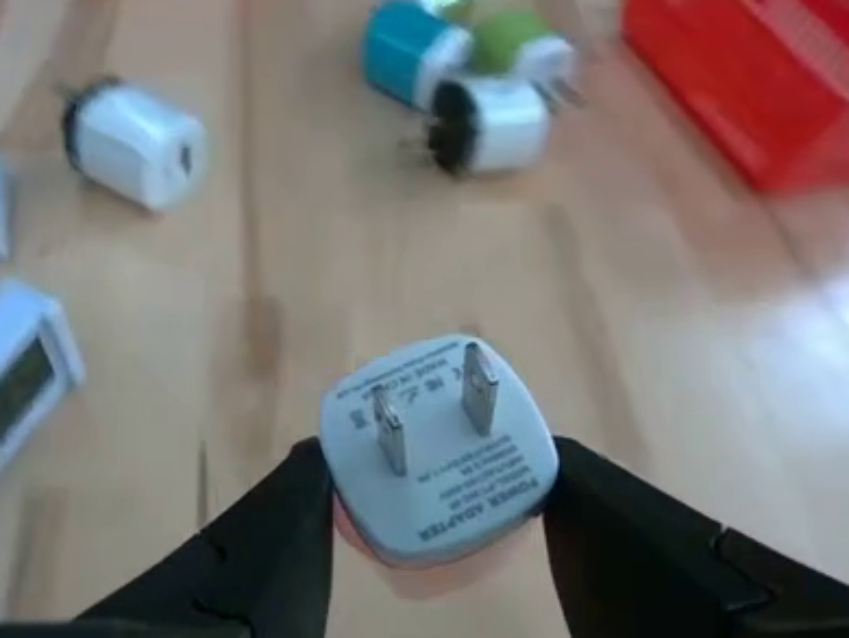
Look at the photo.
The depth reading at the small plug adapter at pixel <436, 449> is 4 inches.
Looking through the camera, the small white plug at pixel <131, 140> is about 9 inches away.
